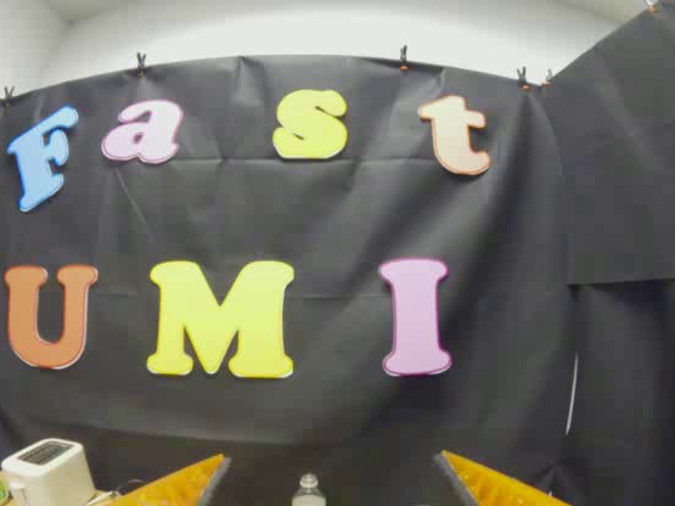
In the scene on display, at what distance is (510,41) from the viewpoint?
1.182 metres

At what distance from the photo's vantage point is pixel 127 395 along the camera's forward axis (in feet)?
2.522

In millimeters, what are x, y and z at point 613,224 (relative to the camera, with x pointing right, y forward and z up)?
(671, 781, 110)

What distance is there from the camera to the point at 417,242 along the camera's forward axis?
94.7 cm

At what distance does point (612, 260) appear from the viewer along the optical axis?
772 millimetres

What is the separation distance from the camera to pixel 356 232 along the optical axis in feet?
3.093

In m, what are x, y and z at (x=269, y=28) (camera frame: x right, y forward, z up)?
(-0.223, 1.143, 0.909)

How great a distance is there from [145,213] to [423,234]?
2.295 ft

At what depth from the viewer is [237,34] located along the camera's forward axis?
1.128m

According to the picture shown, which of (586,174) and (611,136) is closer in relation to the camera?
(611,136)

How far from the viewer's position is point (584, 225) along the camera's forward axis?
0.888 m

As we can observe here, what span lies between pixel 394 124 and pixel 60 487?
4.268 feet

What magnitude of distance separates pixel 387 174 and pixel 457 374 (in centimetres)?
59.0

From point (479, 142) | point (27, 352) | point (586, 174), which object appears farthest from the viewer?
point (479, 142)

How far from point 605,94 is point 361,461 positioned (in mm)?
1272

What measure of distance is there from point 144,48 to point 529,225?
140.8cm

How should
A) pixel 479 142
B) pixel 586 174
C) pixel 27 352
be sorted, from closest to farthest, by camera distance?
1. pixel 27 352
2. pixel 586 174
3. pixel 479 142

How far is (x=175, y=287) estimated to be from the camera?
0.873 meters

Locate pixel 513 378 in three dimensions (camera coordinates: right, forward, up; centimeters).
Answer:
(45.3, 86.7, -34.5)

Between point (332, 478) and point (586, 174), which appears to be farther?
point (586, 174)

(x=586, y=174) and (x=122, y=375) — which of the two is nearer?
(x=122, y=375)

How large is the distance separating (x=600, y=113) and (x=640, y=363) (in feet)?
2.395

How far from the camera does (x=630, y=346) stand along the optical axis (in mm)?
679
